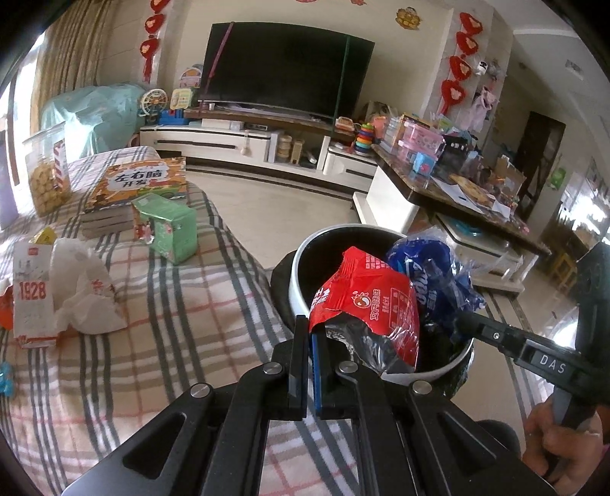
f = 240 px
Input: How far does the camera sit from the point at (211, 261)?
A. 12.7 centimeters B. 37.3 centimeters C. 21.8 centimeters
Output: C.
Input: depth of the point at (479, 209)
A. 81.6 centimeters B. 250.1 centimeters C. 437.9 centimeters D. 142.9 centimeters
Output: A.
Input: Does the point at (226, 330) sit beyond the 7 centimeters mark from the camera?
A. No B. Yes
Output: B.
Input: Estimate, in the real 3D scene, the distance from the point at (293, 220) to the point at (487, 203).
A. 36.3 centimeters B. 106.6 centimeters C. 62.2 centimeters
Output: B.
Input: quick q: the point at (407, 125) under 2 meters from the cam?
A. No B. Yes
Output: B.
